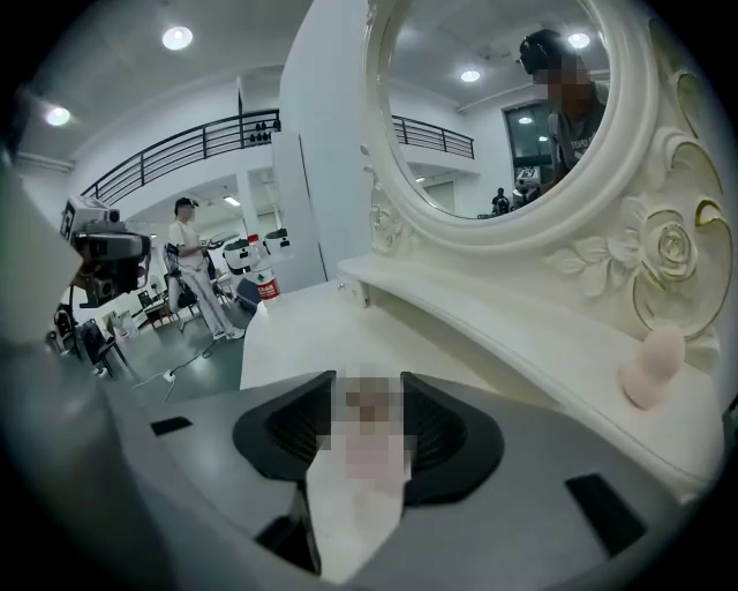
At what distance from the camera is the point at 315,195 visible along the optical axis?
119.9 centimetres

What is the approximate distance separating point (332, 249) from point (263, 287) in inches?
30.42

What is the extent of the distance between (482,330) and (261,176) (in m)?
4.32

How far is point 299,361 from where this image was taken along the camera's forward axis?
10.88 inches

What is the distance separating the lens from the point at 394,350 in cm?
28.1

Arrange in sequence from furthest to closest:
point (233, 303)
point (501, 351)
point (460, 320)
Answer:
point (233, 303) → point (460, 320) → point (501, 351)

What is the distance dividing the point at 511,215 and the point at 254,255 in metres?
0.57

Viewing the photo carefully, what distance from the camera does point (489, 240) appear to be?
215mm

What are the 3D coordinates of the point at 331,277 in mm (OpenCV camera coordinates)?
(-356, -130, 1558)

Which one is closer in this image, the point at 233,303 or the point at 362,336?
the point at 362,336

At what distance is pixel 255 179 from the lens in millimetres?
2868

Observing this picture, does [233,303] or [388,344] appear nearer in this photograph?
[388,344]

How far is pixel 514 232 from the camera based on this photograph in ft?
0.59

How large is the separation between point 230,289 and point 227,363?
7.053ft

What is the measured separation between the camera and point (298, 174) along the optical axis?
50.70 inches

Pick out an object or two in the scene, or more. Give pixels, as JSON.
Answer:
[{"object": "container", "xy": [369, 444]}]

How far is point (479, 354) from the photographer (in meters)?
0.24

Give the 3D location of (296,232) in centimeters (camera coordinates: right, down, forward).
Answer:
(-65.9, -53.0, 144.9)
